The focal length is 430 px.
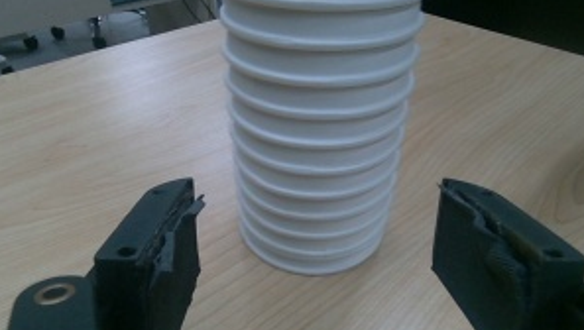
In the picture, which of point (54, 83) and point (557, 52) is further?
point (557, 52)

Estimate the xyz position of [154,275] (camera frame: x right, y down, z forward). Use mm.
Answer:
(-24, 19, 72)

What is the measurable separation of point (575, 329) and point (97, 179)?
28.9cm

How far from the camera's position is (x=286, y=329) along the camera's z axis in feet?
0.665

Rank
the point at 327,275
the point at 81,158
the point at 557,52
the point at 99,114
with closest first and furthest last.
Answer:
the point at 327,275 → the point at 81,158 → the point at 99,114 → the point at 557,52

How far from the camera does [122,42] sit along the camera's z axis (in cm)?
204.1

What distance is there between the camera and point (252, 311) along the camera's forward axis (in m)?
0.210

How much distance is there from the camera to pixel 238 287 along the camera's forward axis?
22.2 centimetres

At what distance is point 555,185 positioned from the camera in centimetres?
29.9

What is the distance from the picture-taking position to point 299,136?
0.183 metres

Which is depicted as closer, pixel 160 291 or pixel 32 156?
pixel 160 291

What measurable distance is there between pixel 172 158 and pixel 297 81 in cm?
17.8

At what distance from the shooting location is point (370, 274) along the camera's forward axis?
0.761 ft

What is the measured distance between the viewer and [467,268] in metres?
0.090

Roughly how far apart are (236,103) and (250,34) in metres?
0.040

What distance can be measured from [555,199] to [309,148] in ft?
0.651

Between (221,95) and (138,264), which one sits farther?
(221,95)

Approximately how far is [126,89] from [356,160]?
0.963 feet

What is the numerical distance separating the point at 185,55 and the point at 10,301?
326mm

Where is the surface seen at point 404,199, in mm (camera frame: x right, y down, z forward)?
(73, 23, 284)

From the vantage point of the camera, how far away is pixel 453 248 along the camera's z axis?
0.315 ft

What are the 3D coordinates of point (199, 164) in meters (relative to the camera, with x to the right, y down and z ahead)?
(-0.068, -0.001, 0.312)

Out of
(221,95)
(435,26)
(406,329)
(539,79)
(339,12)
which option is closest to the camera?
(339,12)
